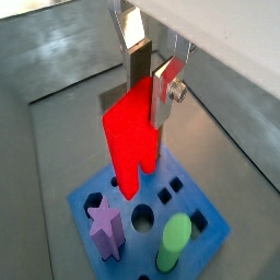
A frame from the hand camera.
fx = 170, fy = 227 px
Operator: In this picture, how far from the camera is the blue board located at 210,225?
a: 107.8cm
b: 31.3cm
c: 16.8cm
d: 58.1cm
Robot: b: 31.3cm
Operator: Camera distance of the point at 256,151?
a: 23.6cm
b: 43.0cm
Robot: b: 43.0cm
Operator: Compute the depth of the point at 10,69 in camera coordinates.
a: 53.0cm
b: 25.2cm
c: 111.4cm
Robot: a: 53.0cm
